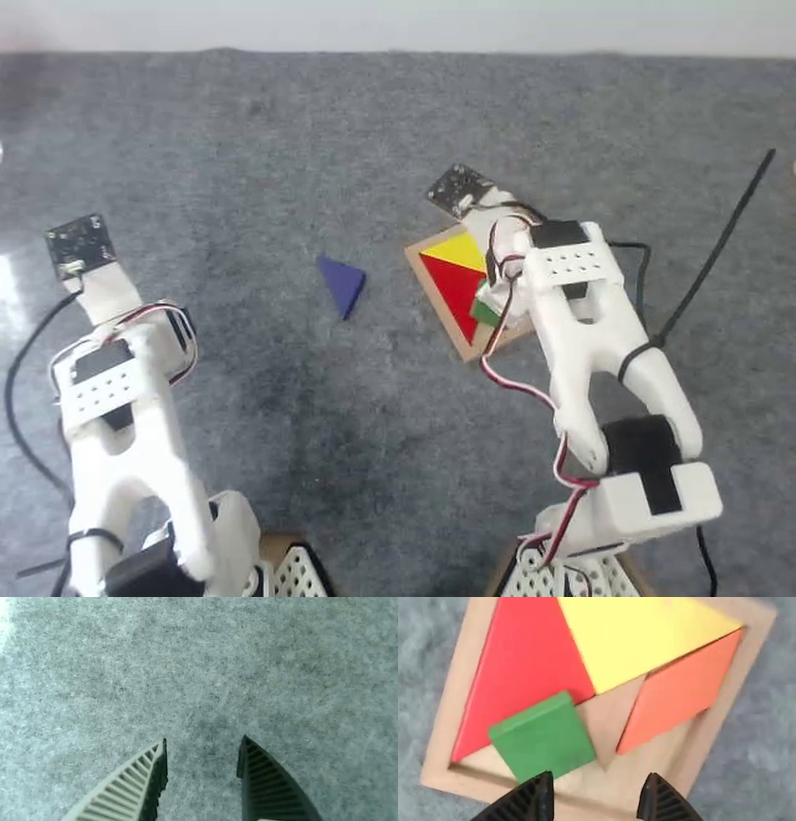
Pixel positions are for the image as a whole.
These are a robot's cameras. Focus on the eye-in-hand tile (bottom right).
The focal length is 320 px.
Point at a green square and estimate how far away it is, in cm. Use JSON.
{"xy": [542, 737], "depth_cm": 13.3}
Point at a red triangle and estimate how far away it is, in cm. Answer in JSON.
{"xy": [524, 653], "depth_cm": 12.8}
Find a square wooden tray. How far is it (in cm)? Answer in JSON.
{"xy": [460, 707], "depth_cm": 13.4}
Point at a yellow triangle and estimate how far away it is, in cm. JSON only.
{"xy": [627, 617], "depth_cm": 13.1}
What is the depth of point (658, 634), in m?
0.134
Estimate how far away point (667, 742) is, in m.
0.155
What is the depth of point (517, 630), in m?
0.126
